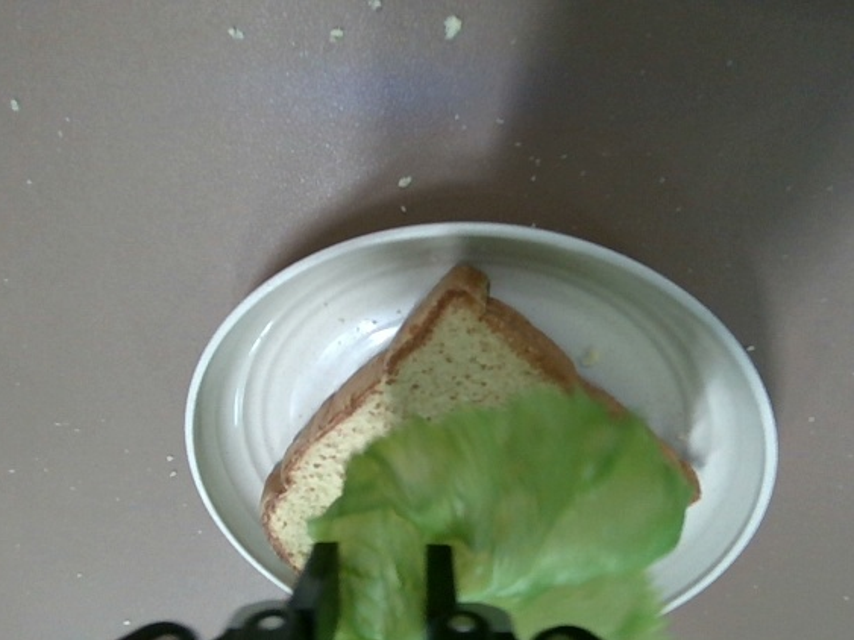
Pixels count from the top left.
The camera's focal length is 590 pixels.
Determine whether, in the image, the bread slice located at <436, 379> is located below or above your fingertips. above
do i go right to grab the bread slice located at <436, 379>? yes
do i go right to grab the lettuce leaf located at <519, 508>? yes
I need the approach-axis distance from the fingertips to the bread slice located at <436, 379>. 2.8 centimeters
